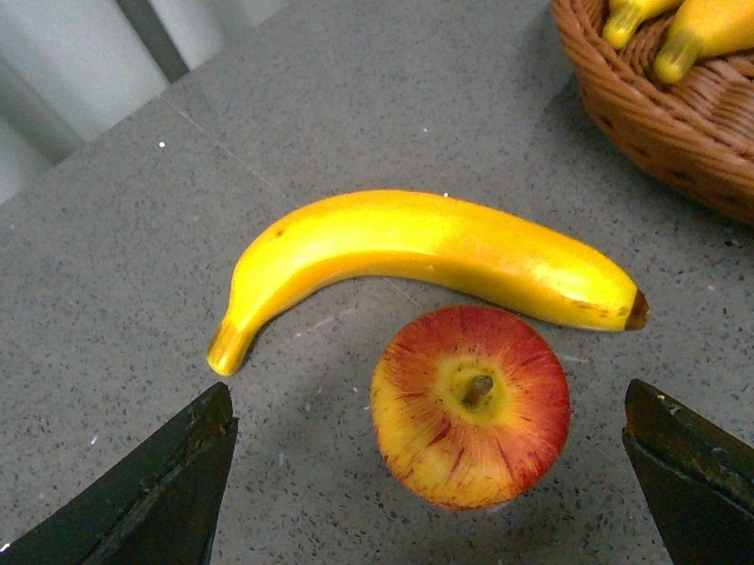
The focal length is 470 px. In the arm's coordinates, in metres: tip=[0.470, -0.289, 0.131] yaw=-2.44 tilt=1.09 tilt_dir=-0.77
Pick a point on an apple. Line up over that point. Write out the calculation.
Apple: pixel (473, 400)
Spot straight below the gripper: (431, 440)
Offset right in the image ≈ 0.013 m
Offset up in the image ≈ 0.014 m
Image right, in the arm's axes = (cos(yaw), sin(yaw)) = (cos(-2.44), sin(-2.44)) = (-0.764, -0.645)
Image up, in the arm's axes = (-sin(yaw), cos(yaw)) = (0.645, -0.764)
Move = offset right × image right + offset up × image up = 0.013 × (-0.764, -0.645) + 0.014 × (0.645, -0.764) = (-0.001, -0.019) m
Target = tip + move = (0.470, -0.289) + (-0.001, -0.019) = (0.469, -0.308) m
Distance to move = √((-0.001)² + (-0.019)²) = 0.019 m
Lined up before the move (within 0.02 m)? 0.019 < 0.02, so yes
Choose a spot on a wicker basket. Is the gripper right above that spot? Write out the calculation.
Wicker basket: pixel (687, 132)
Spot straight below the gripper: (431, 440)
Offset right in the image ≈ 0.105 m
Offset up in the image ≈ 0.115 m
Image right, in the arm's axes = (cos(yaw), sin(yaw)) = (cos(-2.44), sin(-2.44)) = (-0.764, -0.645)
Image up, in the arm's axes = (-sin(yaw), cos(yaw)) = (0.645, -0.764)
Move = offset right × image right + offset up × image up = 0.105 × (-0.764, -0.645) + 0.115 × (0.645, -0.764) = (-0.006, -0.156) m
Target = tip + move = (0.470, -0.289) + (-0.006, -0.156) = (0.464, -0.445) m
Distance to move = √((-0.006)² + (-0.156)²) = 0.156 m
Lined up (within 0.02 m)? 0.156 ≥ 0.02, so no
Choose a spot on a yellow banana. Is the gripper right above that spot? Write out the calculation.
Yellow banana: pixel (619, 35)
Spot straight below the gripper: (431, 440)
Offset right in the image ≈ 0.106 m
Offset up in the image ≈ 0.208 m
Image right, in the arm's axes = (cos(yaw), sin(yaw)) = (cos(-2.44), sin(-2.44)) = (-0.764, -0.645)
Image up, in the arm's axes = (-sin(yaw), cos(yaw)) = (0.645, -0.764)
Move = offset right × image right + offset up × image up = 0.106 × (-0.764, -0.645) + 0.208 × (0.645, -0.764) = (0.053, -0.227) m
Target = tip + move = (0.470, -0.289) + (0.053, -0.227) = (0.523, -0.516) m
Distance to move = √(0.053² + (-0.227)²) = 0.233 m
Lined up (within 0.02 m)? 0.233 ≥ 0.02, so no
